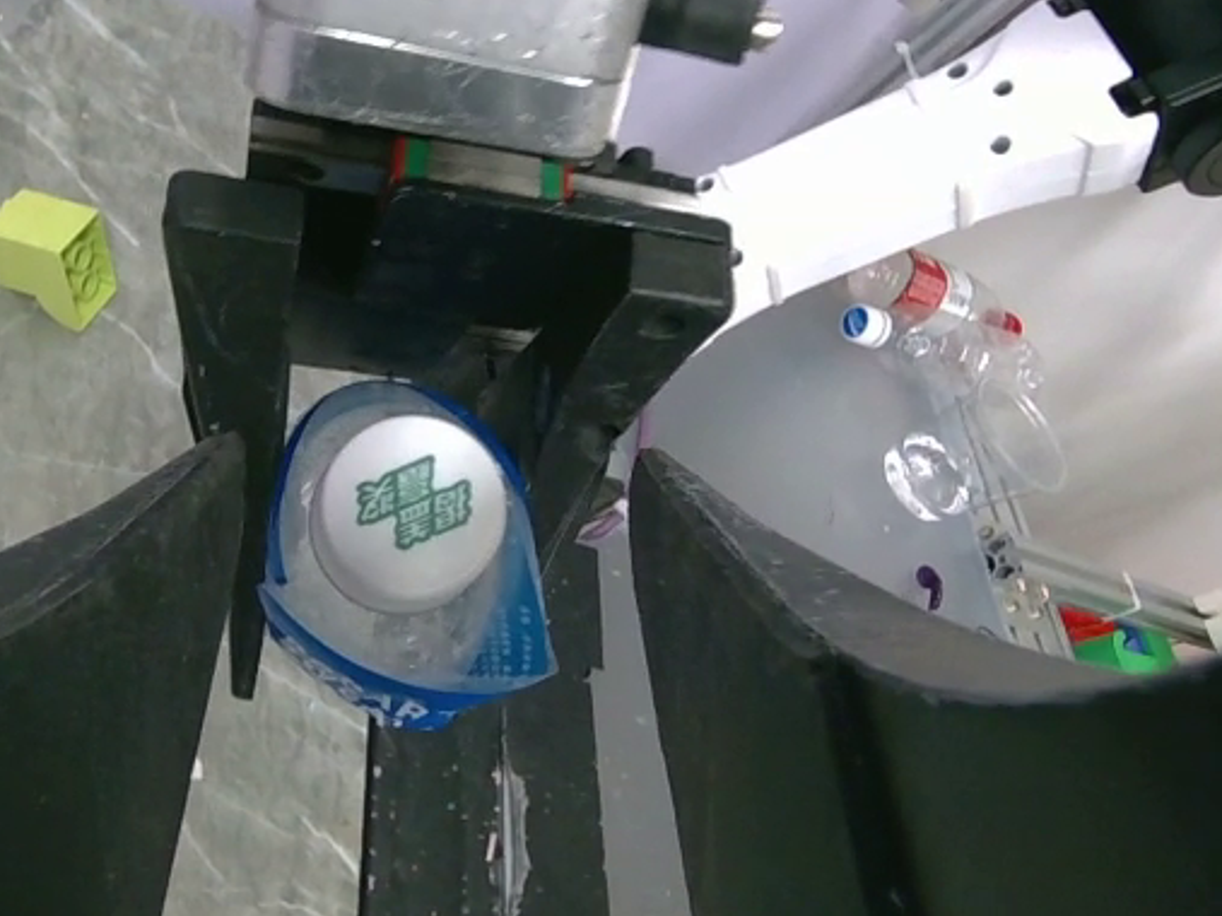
Suppose the cap near (410, 505) is rotated so it points at the yellow-green block near (47, 244). Does it then point right or left in the camera's view?
Answer:
Left
To drag a selection box from the center of the yellow-green block near (47, 244) to the center of the cap near (410, 505) in top-origin pixel coordinates, would the y displacement be negative or positive?
Answer:
Positive
If I want a cropped picture showing the yellow-green block near (47, 244) without the cap near (410, 505), should I cut from the right or left side?
Answer:
Right
